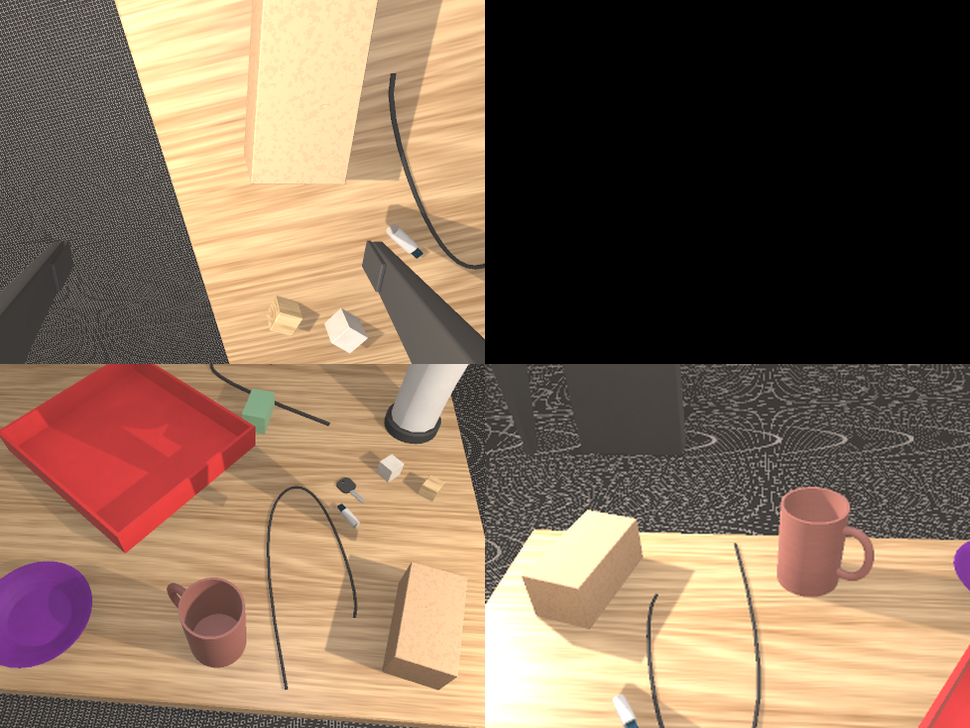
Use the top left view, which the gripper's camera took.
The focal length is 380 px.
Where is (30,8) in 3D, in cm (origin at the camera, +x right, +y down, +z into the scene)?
(-46.8, -38.3, 79.5)

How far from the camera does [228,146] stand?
31.7 cm

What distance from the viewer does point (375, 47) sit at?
293mm

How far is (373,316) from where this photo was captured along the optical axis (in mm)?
415

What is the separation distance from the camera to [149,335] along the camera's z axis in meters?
1.240

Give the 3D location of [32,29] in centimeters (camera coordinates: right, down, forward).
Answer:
(-47.4, -34.4, 81.3)

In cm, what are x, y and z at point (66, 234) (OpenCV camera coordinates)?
(-50.0, 15.0, 104.9)

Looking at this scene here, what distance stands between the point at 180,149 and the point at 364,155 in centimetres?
15.7

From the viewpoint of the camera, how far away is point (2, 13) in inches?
31.26

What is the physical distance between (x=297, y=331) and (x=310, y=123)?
26.0 cm

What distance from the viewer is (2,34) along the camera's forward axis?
2.663 ft

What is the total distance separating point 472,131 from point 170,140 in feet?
0.837

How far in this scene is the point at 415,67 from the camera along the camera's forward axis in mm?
303

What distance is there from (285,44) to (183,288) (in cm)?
104.5

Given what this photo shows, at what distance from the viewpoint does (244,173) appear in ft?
1.080

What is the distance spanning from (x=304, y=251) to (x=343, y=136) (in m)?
0.150

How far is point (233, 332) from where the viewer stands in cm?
41.0
